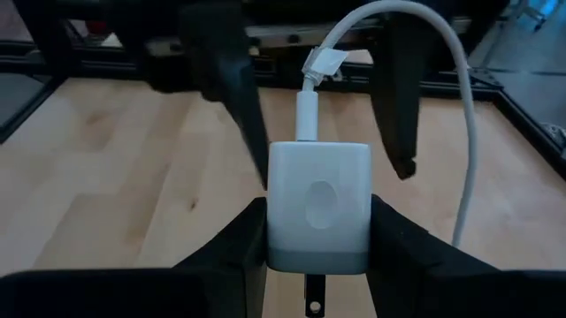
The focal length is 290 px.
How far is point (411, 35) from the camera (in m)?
0.129
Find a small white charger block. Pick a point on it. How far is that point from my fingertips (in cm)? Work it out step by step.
Where the fingertips would meet: at (313, 209), depth ≈ 10.9 cm
Small white charger block: at (319, 186), depth ≈ 8.9 cm
Ahead = object depth − fingertip depth = 8.9 − 10.9 = -2.0 cm
Right of the fingertips ≈ 0.0 cm
Down from the fingertips ≈ -1.0 cm
Distance = √(ahead² + right² + down²) = √((-2.0)² + 0.0² + (-1.0)²) = 2.2 cm
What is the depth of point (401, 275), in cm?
6.8
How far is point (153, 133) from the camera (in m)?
0.375
